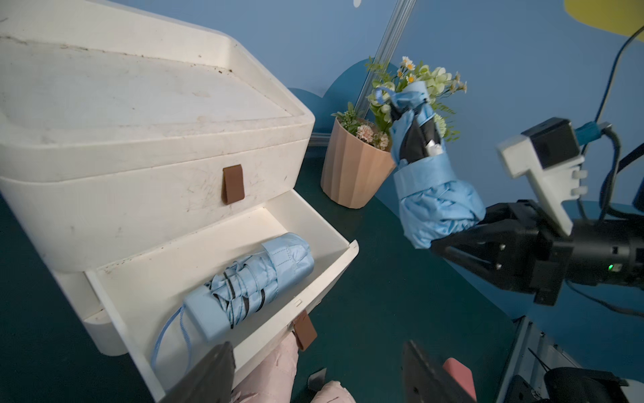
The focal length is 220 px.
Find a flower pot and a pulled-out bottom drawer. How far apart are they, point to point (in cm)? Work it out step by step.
Flower pot: pixel (359, 165), depth ≈ 53.0 cm
Pulled-out bottom drawer: pixel (142, 287), depth ≈ 23.8 cm
Difference in the image plane ≈ 33.4 cm
Depth difference = 53.0 - 23.8 = 29.2 cm
Total distance = √(difference in the image plane² + depth difference²) = √(33.4² + 29.2²) = 44.4 cm
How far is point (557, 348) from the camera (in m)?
0.500
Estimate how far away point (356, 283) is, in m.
0.434
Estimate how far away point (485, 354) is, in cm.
42.9
